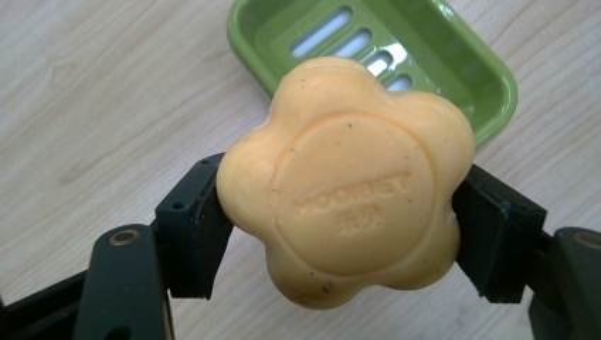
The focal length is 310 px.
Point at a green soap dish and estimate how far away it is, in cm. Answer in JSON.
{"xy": [407, 37], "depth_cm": 15.6}
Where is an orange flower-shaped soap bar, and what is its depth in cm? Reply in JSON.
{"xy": [340, 177], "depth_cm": 6.4}
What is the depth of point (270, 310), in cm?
16.8
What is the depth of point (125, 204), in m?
0.181
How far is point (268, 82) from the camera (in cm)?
14.1
